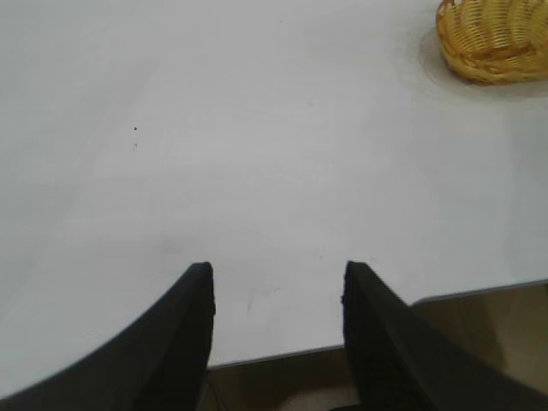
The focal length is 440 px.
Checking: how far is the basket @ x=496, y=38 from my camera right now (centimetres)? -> 47.1 centimeters
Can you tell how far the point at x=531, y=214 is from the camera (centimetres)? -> 38.4 centimeters
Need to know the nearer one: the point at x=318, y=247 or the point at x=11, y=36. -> the point at x=318, y=247
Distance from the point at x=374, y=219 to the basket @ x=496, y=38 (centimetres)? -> 25.6 centimeters
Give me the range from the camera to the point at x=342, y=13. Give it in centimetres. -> 50.3 centimeters
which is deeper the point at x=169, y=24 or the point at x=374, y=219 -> the point at x=169, y=24
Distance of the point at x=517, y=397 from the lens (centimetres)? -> 6.4 centimeters
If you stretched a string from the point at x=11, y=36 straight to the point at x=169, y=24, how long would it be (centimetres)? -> 16.3 centimeters
